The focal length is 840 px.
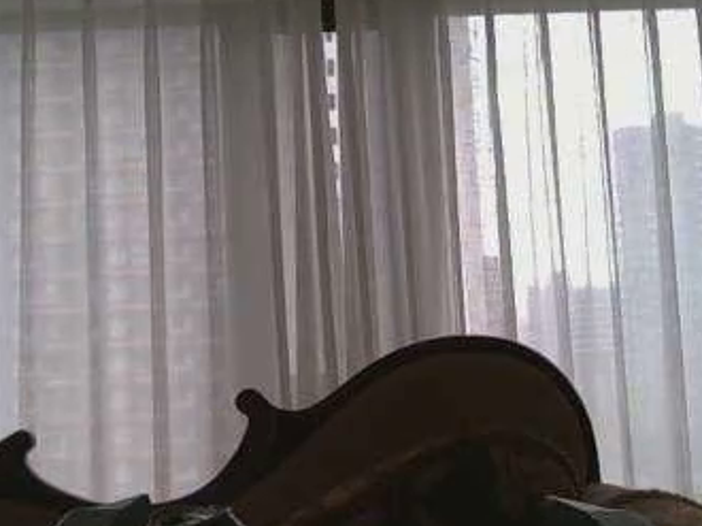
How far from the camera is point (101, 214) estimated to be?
254.6 cm

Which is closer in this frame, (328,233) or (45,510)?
(45,510)

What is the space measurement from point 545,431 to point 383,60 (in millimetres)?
1355

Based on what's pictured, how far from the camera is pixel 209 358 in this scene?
2.499m

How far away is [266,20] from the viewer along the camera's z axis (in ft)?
8.768

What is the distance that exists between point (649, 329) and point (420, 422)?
1062 mm

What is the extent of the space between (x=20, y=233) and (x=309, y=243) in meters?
0.892

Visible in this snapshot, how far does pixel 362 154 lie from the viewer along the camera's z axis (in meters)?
2.639

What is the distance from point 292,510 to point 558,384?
0.686m

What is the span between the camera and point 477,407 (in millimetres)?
1868

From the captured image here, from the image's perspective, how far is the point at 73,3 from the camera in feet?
8.660

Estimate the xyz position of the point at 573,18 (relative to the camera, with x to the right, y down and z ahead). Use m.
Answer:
(0.705, -0.776, 2.737)

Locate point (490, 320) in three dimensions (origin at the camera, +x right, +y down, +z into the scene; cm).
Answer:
(42.3, 17.8, 255.7)

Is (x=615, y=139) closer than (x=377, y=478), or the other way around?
(x=377, y=478)

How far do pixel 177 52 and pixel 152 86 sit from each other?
0.136m

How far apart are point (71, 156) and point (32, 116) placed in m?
0.179

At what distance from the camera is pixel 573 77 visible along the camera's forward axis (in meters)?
2.705

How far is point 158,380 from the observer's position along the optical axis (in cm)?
247.8

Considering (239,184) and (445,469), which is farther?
(239,184)

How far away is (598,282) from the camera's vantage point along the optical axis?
2607 mm

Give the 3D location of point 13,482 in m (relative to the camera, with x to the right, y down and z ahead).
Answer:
(-0.784, 0.509, 1.863)
